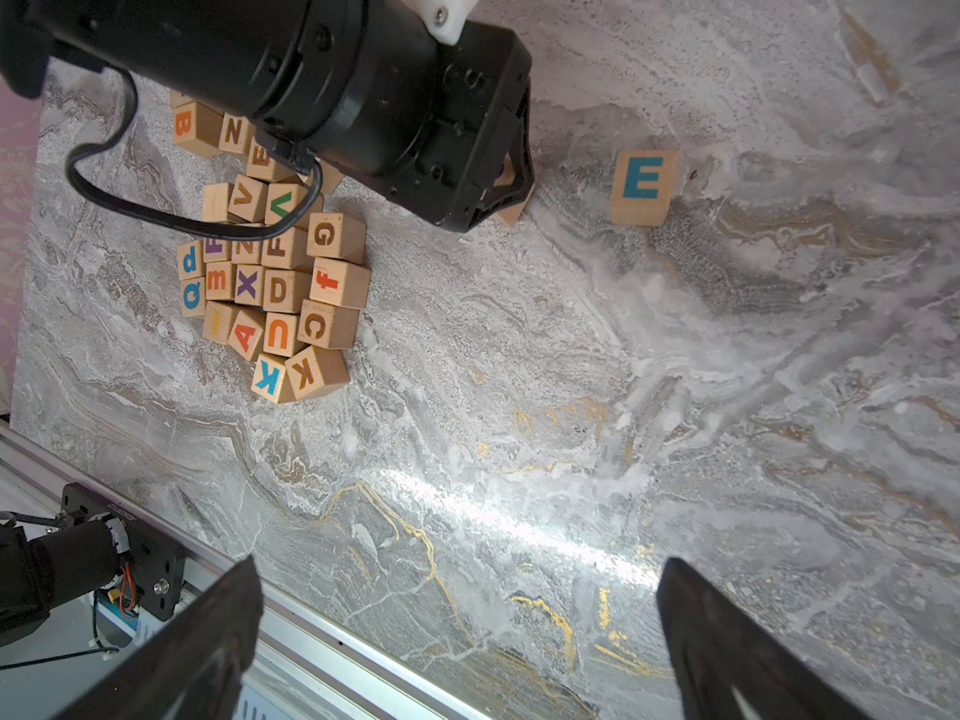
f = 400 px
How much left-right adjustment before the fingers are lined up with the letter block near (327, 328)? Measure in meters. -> Left by 0.092 meters.
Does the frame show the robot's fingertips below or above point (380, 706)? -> Above.
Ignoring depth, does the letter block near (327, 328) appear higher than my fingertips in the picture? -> Yes.
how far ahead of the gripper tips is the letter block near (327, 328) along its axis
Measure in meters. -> 0.204 meters.
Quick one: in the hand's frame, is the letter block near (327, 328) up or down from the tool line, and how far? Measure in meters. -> Down by 0.027 meters.
